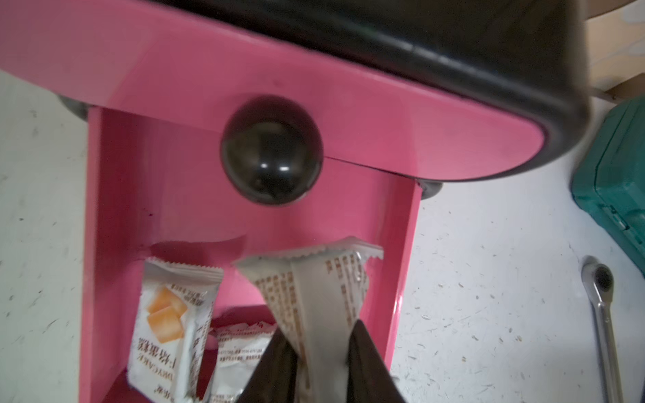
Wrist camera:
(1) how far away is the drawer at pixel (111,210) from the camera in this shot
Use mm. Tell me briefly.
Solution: Roughly 117 mm.
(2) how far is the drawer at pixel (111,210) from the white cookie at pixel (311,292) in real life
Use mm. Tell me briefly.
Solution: About 115 mm.
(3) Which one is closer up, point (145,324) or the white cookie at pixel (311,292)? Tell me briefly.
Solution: The white cookie at pixel (311,292) is the nearer one.
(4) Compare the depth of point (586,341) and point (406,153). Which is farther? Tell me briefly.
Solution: point (586,341)
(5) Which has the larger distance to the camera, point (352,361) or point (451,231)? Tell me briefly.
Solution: Farther: point (451,231)
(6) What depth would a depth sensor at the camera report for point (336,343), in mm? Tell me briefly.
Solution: About 75 mm from the camera.
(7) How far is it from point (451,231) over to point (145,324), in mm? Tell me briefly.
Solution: Approximately 279 mm.
